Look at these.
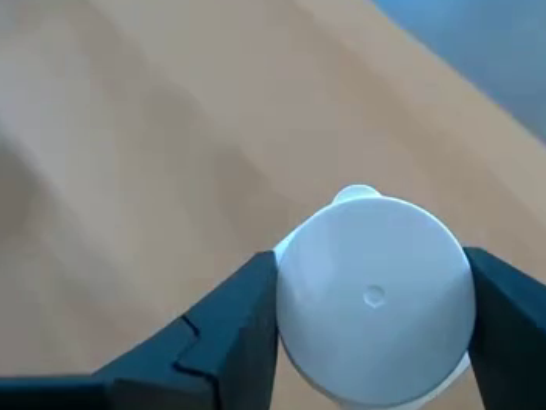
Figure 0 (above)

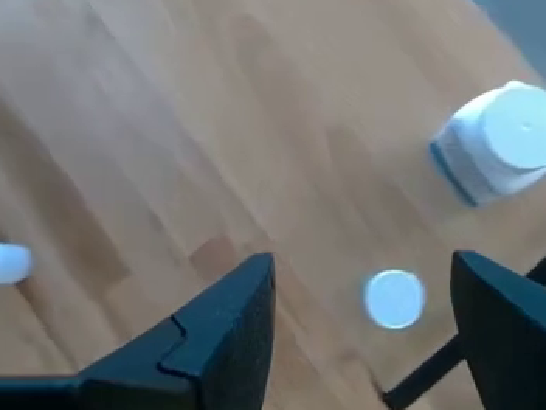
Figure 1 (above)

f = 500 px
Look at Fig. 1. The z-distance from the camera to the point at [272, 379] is 0.434 m.
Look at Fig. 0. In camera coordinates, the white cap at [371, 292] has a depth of 0.092 m.
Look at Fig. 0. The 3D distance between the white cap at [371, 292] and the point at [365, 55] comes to 0.200 m.
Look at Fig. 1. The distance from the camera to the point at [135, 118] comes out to 0.471 m.
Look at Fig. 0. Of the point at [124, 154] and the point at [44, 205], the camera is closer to the point at [124, 154].
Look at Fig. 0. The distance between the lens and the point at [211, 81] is 0.262 m.
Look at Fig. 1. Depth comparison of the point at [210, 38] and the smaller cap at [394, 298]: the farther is the point at [210, 38].
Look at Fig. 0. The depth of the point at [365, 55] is 0.264 m.
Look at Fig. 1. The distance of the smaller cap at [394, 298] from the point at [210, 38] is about 0.198 m.
